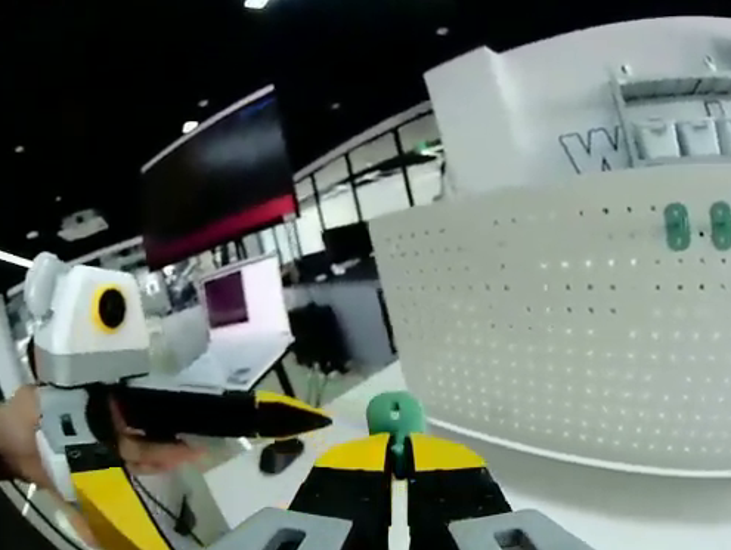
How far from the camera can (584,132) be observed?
195.1cm

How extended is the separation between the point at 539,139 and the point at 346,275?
2.166 metres

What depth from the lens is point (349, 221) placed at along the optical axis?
5.181 m

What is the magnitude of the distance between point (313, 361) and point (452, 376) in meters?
2.566

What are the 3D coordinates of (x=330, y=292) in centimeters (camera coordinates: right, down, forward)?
(-31.7, 15.0, 279.0)

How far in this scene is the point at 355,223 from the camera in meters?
3.301

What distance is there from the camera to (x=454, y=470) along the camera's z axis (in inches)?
2.87

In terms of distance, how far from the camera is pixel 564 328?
29.5cm

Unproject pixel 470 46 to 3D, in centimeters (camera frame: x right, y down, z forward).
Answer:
(89.3, -213.2, 221.0)

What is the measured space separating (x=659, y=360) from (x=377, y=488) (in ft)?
1.094

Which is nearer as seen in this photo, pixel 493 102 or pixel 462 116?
pixel 493 102

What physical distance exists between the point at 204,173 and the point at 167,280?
4.682 metres

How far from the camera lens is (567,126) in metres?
2.046

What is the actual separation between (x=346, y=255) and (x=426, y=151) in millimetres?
1792

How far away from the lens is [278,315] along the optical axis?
0.847 m

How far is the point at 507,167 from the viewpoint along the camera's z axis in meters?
2.367

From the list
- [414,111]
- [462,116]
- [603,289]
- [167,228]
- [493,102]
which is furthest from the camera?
[414,111]

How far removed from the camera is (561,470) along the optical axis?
300mm

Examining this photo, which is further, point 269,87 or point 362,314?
point 362,314

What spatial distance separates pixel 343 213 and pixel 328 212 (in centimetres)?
39.9

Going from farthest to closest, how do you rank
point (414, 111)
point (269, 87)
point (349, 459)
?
point (414, 111)
point (269, 87)
point (349, 459)

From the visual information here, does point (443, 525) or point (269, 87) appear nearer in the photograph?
point (443, 525)

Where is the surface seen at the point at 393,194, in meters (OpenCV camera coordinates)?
(0.388, -1.154, 4.377)
